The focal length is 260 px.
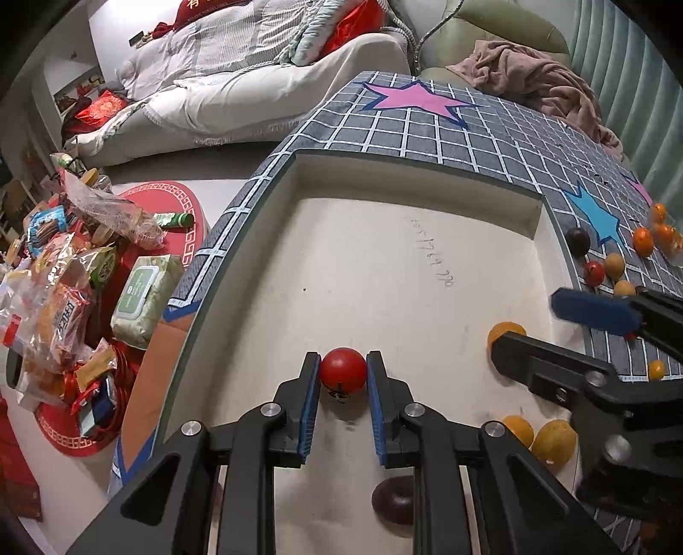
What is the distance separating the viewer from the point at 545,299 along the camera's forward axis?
5.83 inches

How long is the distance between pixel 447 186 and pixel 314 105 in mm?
884

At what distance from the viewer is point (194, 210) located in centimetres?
49.8

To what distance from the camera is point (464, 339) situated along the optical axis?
13.8 cm

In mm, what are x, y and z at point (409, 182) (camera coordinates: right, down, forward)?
(50, -84, 186)

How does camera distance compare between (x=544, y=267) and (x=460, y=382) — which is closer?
(x=460, y=382)

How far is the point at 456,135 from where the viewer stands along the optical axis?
268 millimetres

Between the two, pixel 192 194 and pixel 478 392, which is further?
pixel 192 194

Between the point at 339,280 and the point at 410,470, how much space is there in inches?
4.53

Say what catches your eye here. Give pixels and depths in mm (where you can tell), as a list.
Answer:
- white tray (418, 179): 183 mm
- red cherry tomato (343, 370): 108 mm
- pink blanket (538, 81)
- wipes pack (144, 294): 318 mm
- sofa (255, 86): 768 mm

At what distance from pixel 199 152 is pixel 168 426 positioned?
166.1 cm

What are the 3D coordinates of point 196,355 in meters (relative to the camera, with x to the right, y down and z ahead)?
(-0.072, 0.031, 0.112)

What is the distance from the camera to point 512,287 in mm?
154

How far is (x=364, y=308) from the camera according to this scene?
0.150 m

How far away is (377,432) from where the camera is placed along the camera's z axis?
3.01 inches

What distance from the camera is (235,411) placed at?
12.1 cm

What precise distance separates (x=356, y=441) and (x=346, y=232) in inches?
5.18

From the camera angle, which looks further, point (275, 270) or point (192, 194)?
point (192, 194)
